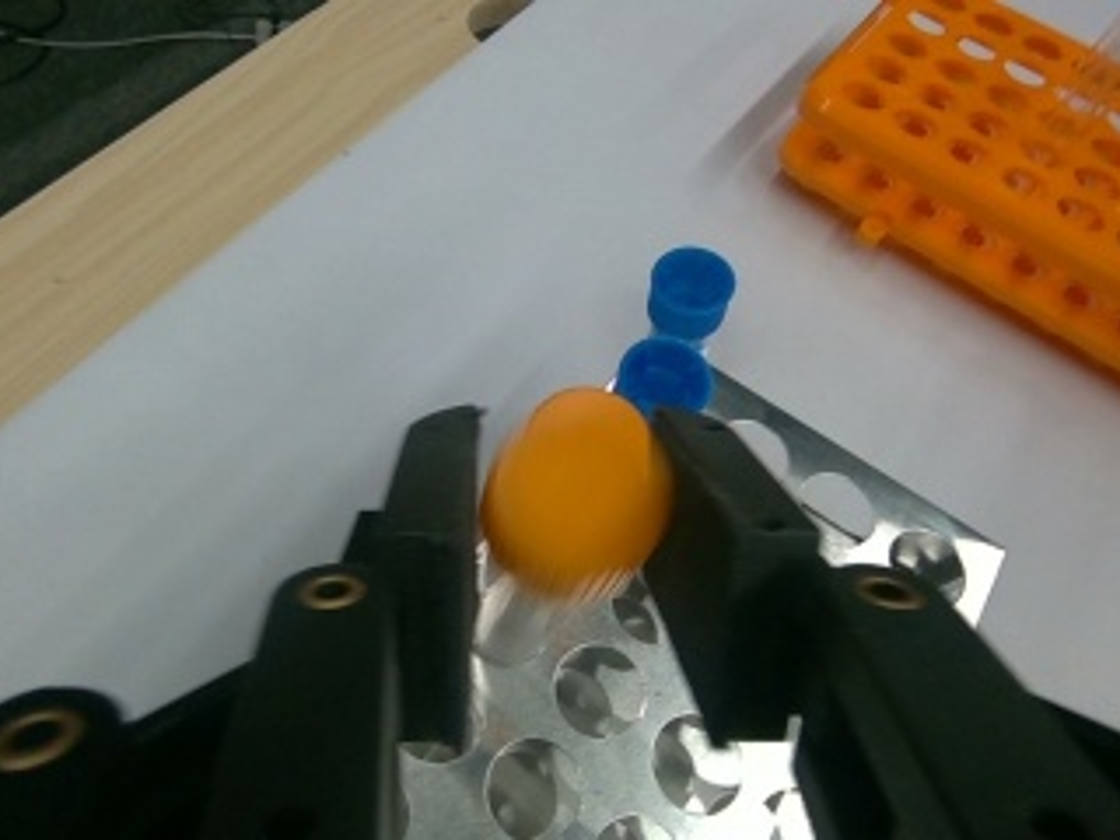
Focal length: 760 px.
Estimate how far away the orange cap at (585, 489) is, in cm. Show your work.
Actual size: about 2.5 cm
Edge pixels: (506, 569), (647, 428)
Size in pixels = sqrt((647 - 506)^2 + (569 - 428)^2) = 199 px
Depth = focal length * actual size / size in pixels = 760 * 2.5 / 199 = 9.5 cm
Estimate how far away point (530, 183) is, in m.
0.32
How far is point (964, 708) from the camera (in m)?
0.06
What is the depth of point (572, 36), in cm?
37.2
